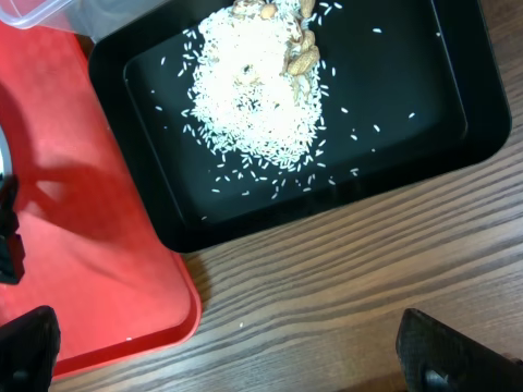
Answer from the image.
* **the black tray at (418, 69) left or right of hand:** Right
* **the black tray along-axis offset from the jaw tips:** 21 centimeters
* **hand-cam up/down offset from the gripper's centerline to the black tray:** Up: 5 centimeters
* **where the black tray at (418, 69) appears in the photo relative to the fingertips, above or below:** Above
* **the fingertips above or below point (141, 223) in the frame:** Below
